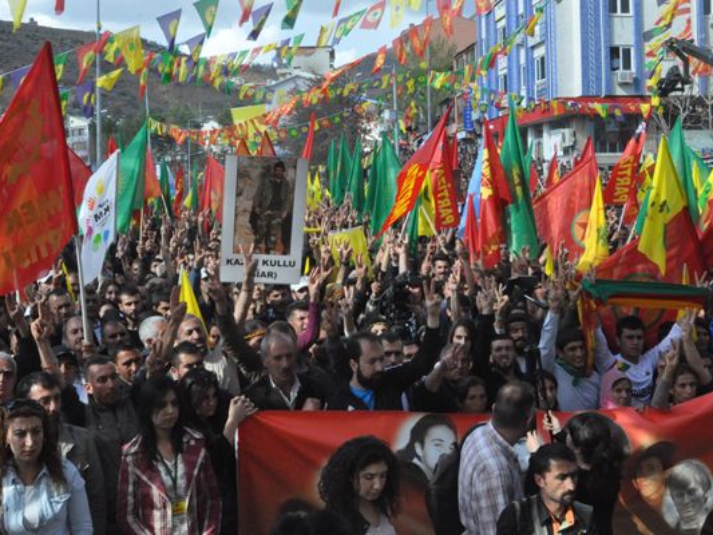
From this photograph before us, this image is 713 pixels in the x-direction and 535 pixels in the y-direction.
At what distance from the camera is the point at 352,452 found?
486 centimetres

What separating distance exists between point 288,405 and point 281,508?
2.04 ft

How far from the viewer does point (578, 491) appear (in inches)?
204

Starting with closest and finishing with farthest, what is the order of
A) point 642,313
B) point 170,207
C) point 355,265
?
point 642,313 → point 355,265 → point 170,207

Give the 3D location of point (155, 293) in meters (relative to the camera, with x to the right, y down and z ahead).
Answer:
(-1.65, 0.21, 10.71)

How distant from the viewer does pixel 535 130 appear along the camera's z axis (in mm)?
53132

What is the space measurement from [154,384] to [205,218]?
14.0 meters

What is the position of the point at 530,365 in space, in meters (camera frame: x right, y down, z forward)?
(1.01, 0.57, 7.52)

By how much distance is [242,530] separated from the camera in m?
5.92

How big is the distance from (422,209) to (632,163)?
344cm

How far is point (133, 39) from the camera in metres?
17.6

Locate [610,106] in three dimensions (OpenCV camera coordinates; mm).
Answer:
(7049, -4471, 35978)

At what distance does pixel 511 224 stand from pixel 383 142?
5.72m

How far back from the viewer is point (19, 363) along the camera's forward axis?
718 centimetres

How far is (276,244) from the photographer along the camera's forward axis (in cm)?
811

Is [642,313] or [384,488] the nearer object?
[384,488]

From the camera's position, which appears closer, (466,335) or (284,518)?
(284,518)

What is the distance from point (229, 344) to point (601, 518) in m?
2.41

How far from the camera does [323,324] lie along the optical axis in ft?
25.7

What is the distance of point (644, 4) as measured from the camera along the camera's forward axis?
47108 mm

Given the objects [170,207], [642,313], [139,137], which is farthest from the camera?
[170,207]

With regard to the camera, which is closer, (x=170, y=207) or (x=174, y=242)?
(x=174, y=242)

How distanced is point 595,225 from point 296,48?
319 inches
